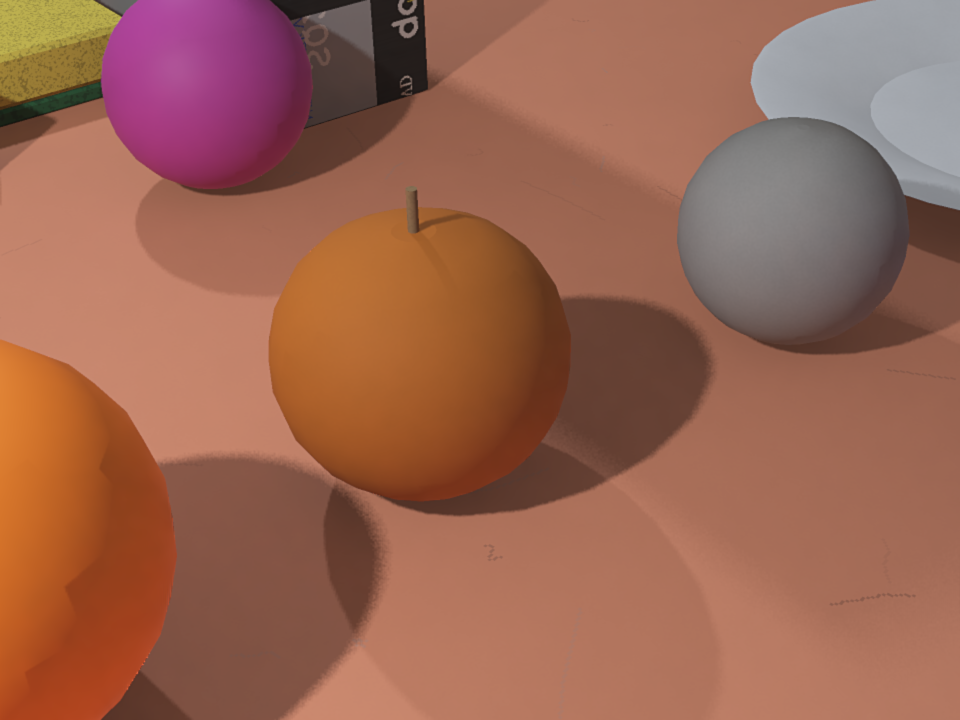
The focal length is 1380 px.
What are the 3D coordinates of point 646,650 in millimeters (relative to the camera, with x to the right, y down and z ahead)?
(34, 59, 283)

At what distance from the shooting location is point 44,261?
1.380 ft

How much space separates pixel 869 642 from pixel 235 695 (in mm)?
129

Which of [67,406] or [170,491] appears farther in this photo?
[170,491]

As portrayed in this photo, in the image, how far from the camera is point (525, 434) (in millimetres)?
300

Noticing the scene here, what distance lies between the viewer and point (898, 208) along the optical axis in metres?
0.35

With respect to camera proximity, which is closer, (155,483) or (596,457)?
(155,483)

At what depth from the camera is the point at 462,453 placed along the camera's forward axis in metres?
0.29

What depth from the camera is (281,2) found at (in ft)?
1.53

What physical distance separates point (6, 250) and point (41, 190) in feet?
0.13

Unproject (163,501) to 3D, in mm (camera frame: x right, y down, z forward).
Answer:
(-58, 26, 254)

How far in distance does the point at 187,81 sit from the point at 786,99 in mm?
202

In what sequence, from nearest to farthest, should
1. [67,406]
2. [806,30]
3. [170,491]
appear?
[67,406] → [170,491] → [806,30]

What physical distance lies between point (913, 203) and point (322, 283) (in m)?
0.23

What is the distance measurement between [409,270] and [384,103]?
0.24 meters

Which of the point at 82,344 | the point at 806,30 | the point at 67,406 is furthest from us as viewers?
the point at 806,30

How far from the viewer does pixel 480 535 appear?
313 millimetres

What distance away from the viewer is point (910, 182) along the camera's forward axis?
0.42m

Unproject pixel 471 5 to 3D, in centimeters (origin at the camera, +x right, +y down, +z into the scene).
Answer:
(-0.4, -15.3, 59.6)

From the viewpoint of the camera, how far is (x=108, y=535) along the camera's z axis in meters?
0.23

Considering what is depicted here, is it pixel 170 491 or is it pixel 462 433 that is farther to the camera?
pixel 170 491

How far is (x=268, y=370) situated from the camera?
1.213 ft

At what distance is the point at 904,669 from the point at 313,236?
22.8cm
